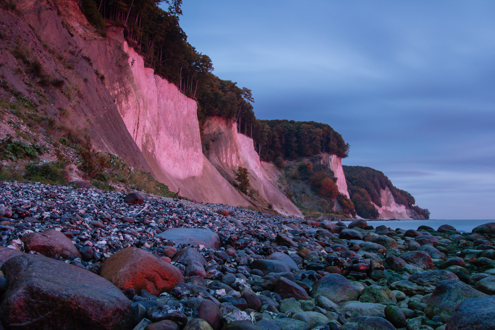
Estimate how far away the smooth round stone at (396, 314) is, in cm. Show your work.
Edge pixels: (385, 307), (405, 325)
Real span ≈ 32.5 cm
Apparent span = sqrt((405 - 385)^2 + (325 - 307)^2) = 27 px
Focal length ≈ 290 px
Depth = focal length * real span / apparent span = 290 * 32.5 / 27 = 349.1 cm
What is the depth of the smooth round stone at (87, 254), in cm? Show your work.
Edge pixels: (79, 251), (94, 251)
Real span ≈ 19.0 cm
Apparent span = 94 - 79 = 15 px
Depth = focal length * real span / apparent span = 290 * 19.0 / 15 = 367.3 cm
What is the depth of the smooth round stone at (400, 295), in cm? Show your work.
Edge pixels: (395, 289), (401, 300)
Real span ≈ 19.3 cm
Apparent span = sqrt((401 - 395)^2 + (300 - 289)^2) = 13 px
Depth = focal length * real span / apparent span = 290 * 19.3 / 13 = 430.5 cm
